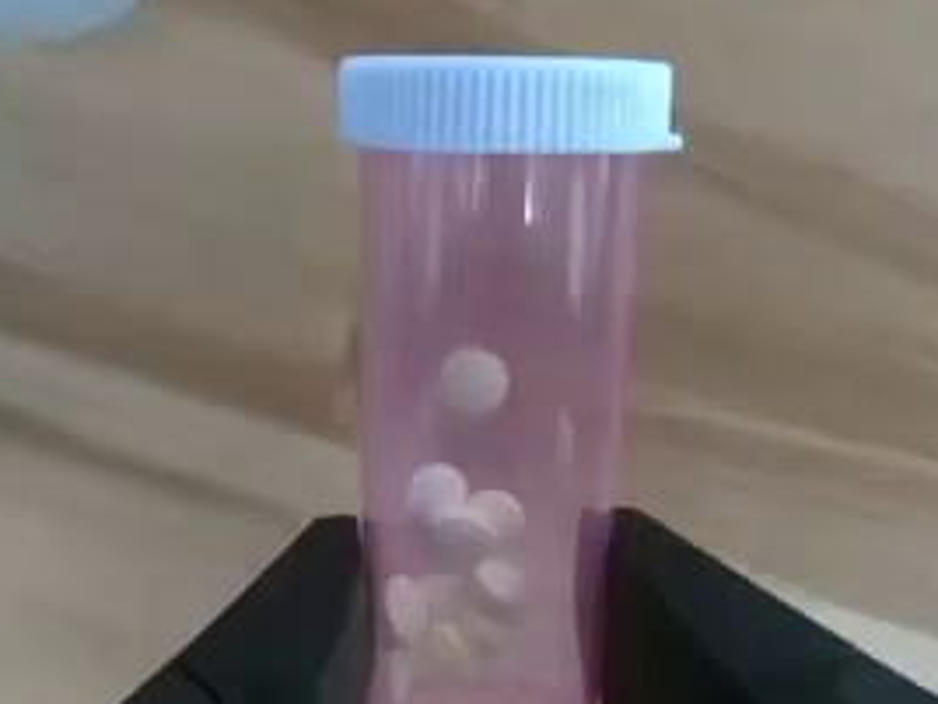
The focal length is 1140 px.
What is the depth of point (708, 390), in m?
0.145
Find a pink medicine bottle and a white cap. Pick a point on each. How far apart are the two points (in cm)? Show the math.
Pink medicine bottle: at (502, 141), depth ≈ 8.3 cm
White cap: at (421, 103), depth ≈ 8.3 cm
Gap across the image ≈ 0.7 cm
Depth gap = 8.3 − 8.3 = 0.0 cm
Total distance = √(gap across the image² + depth gap²) = √(0.7² + 0.0²) = 0.7 cm
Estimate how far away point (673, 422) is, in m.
0.146
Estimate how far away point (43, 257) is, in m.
0.135
